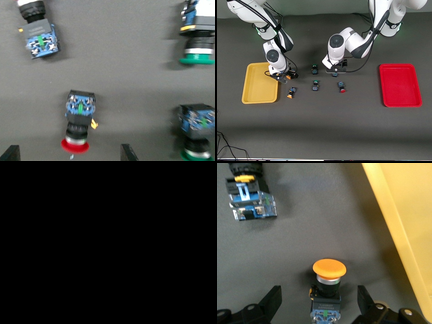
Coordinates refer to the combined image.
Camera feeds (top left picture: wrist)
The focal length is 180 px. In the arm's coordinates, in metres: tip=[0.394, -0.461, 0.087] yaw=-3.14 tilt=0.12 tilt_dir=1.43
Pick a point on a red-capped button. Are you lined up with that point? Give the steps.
Red-capped button: at (78, 123)
Spot straight below the gripper: (74, 129)
Offset right in the picture ≈ 0.005 m
Offset up in the picture ≈ 0.007 m
Picture right, in the arm's axes = (cos(yaw), sin(yaw)) = (cos(-3.14), sin(-3.14)) = (-1.000, -0.002)
Picture up, in the arm's axes = (-sin(yaw), cos(yaw)) = (0.002, -1.000)
Move = offset right * picture right + offset up * picture up = 0.005 * (-1.000, -0.002) + 0.007 * (0.002, -1.000) = (-0.005, -0.007) m
Goal = tip + move = (0.394, -0.461) + (-0.005, -0.007) = (0.389, -0.468) m
Distance to move = sqrt((-0.005)^2 + (-0.007)^2) = 0.009 m
Lined up (within 0.02 m)? 0.009 < 0.02, so yes
